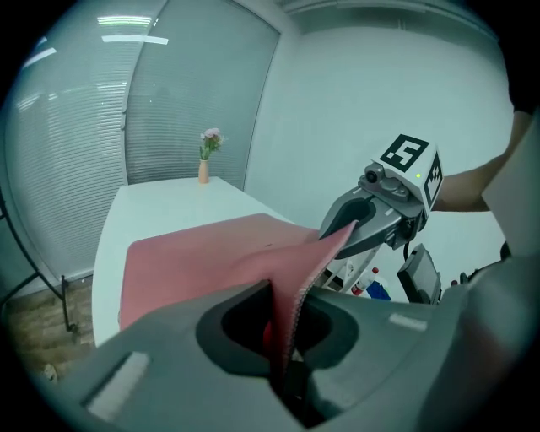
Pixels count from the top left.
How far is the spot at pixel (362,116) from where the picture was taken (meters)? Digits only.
0.670
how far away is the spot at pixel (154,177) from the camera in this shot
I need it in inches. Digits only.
28.1
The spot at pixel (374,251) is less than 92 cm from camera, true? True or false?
true
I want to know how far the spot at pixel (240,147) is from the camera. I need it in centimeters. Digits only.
109.3
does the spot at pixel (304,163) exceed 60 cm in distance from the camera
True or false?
true
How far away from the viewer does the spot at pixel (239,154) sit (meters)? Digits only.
1.129
